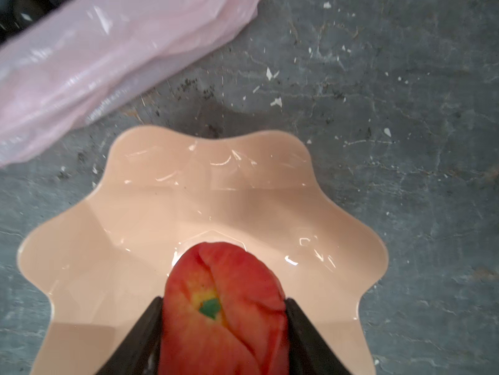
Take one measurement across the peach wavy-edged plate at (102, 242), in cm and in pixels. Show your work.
Real span ≈ 23.6 cm
Opposite edges: (18, 250), (387, 250)
Span in the image = 387 - 18 = 369 px
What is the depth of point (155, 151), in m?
0.140
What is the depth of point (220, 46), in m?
0.189
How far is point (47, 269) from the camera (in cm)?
14.1
